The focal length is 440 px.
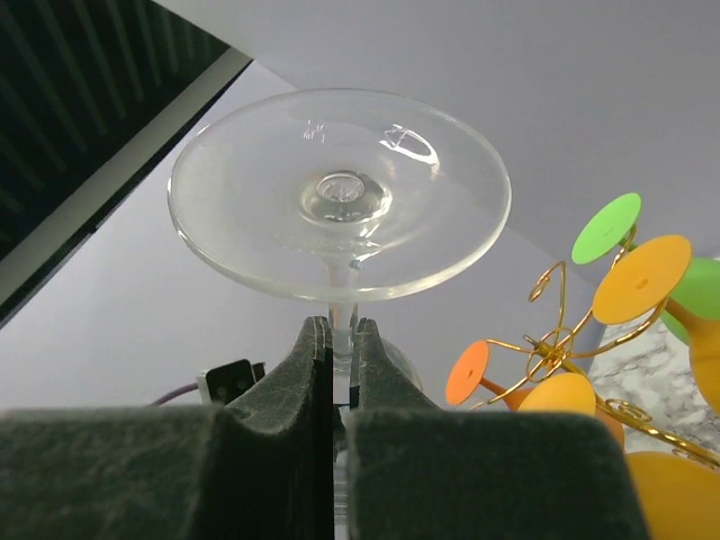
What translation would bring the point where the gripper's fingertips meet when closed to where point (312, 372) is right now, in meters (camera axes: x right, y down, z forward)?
(-0.005, 0.002, -0.053)

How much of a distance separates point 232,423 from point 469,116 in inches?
32.04

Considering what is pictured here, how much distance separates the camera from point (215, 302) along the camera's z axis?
0.781 m

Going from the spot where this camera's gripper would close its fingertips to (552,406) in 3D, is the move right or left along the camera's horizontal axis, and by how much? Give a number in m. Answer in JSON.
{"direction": "right", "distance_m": 0.131}

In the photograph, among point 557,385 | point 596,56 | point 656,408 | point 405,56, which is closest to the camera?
point 557,385

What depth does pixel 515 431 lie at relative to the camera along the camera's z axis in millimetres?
31

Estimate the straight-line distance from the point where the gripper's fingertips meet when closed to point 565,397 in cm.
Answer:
20.3

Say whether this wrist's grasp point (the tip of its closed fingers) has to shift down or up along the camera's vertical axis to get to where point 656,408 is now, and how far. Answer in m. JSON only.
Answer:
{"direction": "down", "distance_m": 0.186}

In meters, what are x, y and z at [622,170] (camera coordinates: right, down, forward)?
(0.418, -0.166, 0.704)

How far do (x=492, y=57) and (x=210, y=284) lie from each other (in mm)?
592

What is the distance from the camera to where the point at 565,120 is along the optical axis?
0.684 meters

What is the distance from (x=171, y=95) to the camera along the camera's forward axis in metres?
2.801

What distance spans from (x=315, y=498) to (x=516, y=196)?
874mm

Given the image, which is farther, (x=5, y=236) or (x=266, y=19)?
(x=5, y=236)

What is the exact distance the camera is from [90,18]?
2.077 metres

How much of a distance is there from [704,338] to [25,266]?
9.499ft

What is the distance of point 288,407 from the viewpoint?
0.077 m

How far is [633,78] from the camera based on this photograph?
1.889 ft

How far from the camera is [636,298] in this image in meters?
0.287

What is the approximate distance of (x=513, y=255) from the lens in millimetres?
958

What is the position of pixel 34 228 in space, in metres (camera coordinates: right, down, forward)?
(-1.830, -0.246, 2.421)

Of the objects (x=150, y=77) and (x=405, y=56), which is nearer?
(x=405, y=56)

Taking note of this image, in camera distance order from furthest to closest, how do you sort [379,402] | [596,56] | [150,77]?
1. [150,77]
2. [596,56]
3. [379,402]

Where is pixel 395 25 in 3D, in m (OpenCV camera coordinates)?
(0.051, -0.392, 0.693)

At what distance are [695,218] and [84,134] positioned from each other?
2829mm

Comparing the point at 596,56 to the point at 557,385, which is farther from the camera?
the point at 596,56

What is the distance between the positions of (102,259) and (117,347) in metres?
0.157
